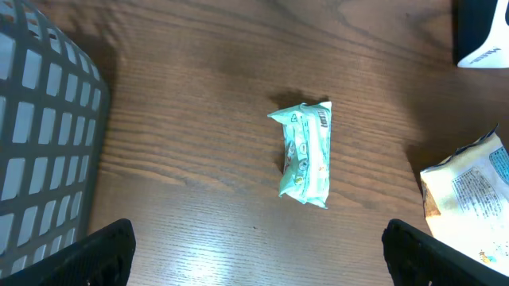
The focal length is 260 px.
Which way is the small teal pack at (305, 119) from the gripper, left or right?
=> right
How far is it, along the gripper's heading, from the fingertips to the small teal pack at (305, 119), in inches? Digits only.
=> 7.6
